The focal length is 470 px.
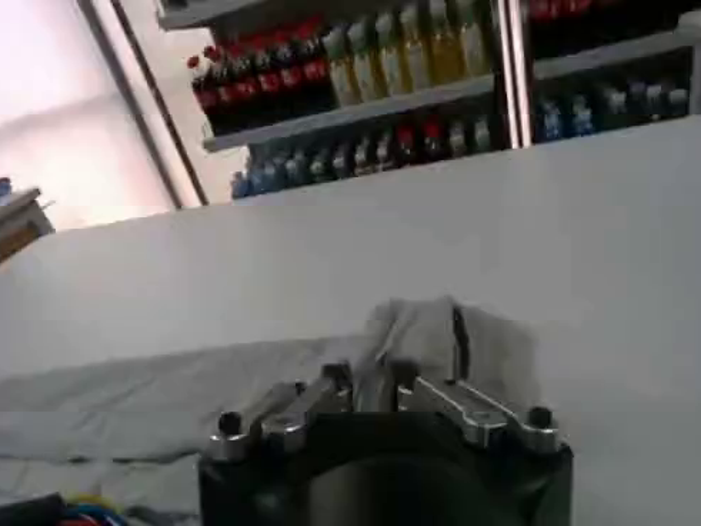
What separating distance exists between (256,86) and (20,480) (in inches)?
48.98

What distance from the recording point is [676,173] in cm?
43.4

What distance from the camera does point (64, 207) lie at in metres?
2.587

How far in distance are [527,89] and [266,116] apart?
29.33 inches

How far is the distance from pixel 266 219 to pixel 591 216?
379mm

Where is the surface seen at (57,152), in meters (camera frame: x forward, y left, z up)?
(2.412, 1.485, 0.560)

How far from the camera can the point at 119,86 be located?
2124mm

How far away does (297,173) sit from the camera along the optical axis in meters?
1.485

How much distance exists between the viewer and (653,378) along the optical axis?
0.260m

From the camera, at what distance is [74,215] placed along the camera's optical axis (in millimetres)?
2596

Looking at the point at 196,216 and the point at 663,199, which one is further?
the point at 196,216

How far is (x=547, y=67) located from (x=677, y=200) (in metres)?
0.896

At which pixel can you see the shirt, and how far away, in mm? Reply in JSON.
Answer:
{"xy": [110, 408], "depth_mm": 368}

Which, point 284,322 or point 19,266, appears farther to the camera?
point 19,266

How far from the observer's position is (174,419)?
0.336 meters

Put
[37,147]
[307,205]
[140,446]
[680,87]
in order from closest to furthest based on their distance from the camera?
[140,446] < [307,205] < [680,87] < [37,147]

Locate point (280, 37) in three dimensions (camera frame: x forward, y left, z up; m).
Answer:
(1.367, 0.201, 0.644)

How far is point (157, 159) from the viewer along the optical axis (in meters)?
2.272
